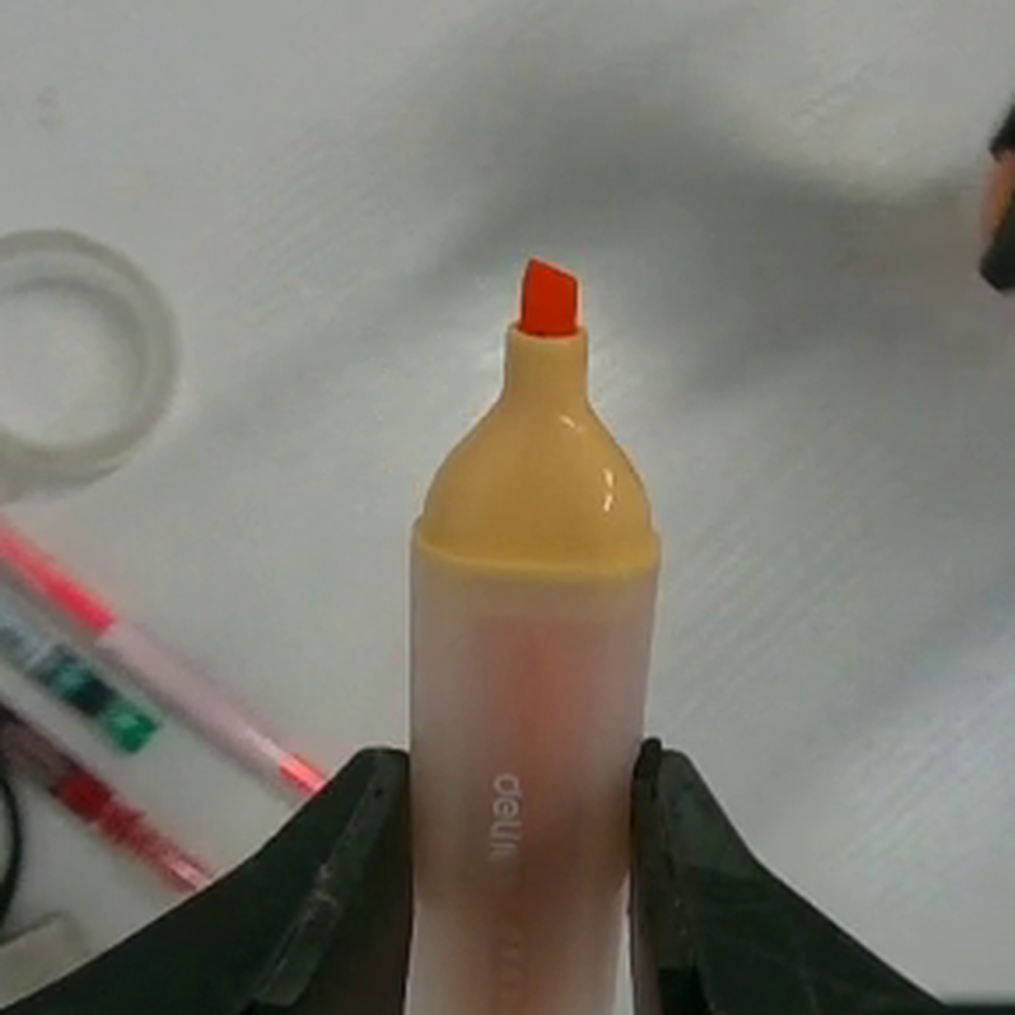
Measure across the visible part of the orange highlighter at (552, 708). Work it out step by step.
Physical span ≈ 2.3 cm
Opposite edges: (410, 705), (641, 711)
Apparent span = sqrt((641 - 410)^2 + (711 - 705)^2) = 231 px
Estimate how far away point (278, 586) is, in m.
0.31
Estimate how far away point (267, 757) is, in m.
0.31
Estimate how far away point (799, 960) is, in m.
0.09
